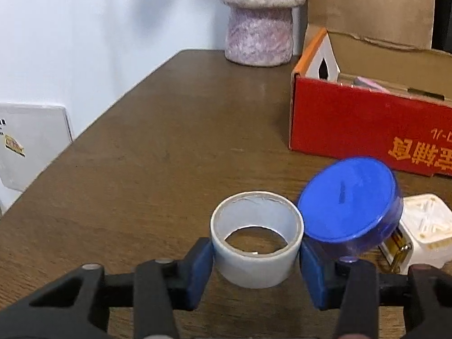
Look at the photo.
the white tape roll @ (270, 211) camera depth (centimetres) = 16.3
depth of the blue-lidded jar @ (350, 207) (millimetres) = 182
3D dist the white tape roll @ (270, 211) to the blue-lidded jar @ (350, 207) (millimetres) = 49
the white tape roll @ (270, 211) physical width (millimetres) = 38
